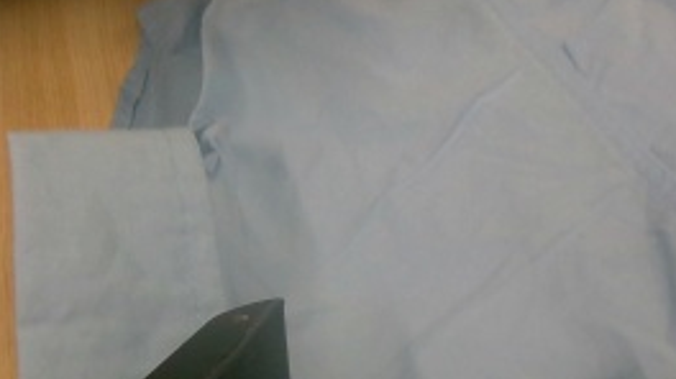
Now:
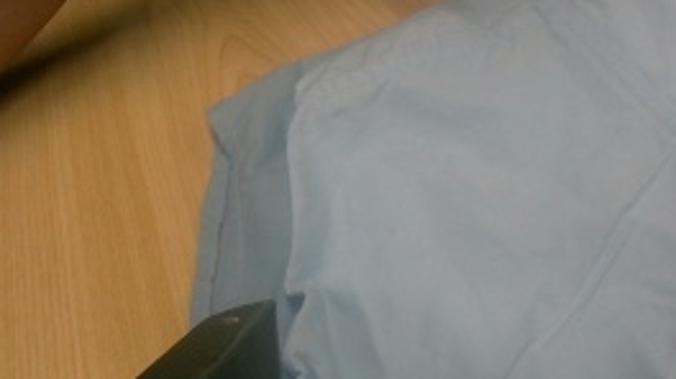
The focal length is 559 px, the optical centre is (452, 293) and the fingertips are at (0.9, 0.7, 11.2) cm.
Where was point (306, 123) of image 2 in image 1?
[221, 10]
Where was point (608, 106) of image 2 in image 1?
[482, 27]
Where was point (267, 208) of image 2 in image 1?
[178, 85]
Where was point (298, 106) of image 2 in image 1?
out of view
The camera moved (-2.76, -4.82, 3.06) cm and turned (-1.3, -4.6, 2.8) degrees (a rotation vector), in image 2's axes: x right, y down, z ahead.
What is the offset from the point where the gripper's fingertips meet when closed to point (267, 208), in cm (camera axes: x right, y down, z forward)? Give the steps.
In image 1: (178, 85)
Lens distortion: small
Without the rotation = (178, 85) rotated by (1.3, 4.6, -2.8) degrees = (220, 90)
Parallax in y = 90 - 208 = -118 px
Pixels from centre = 90 - 293 = -203 px
Depth = (focal length * move down - pixels from centre * move ahead) / parallax = (559 * (-4.82) - (-203) * 3.06) / (-118) = (-2694.38 - (-621.18)) / (-118) = -2073.2 / (-118) = 17.6 cm
Right of the camera = (x - centre x) * depth / focal length = (267 - 452) * 17.6 / 559 = -5.8 cm
Down from the camera = (y - centre y) * depth / focal length = (208 - 293) * 17.6 / 559 = -2.7 cm
From the fingertips = (right, down, depth) - fingertips = (-5.8, -2.7, 17.6) - (0.9, 0.7, 11.2) = (-6.7, -3.4, 6.4) cm
Between the fingers? no
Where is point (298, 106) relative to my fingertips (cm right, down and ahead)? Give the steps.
In image 1: out of view, so can't triangulate
Depth by eye: about 18.5 cm
Right of the camera = (x - centre x) * depth / focal length = (298 - 452) * 18.5 / 559 = -5.1 cm
Down from the camera = (y - centre y) * depth / focal length = (106 - 293) * 18.5 / 559 = -6.2 cm
From the fingertips = (right, down, depth) - fingertips = (-5.1, -6.2, 18.5) - (0.9, 0.7, 11.2) = (-6.0, -6.9, 7.3) cm
Between the fingers? no
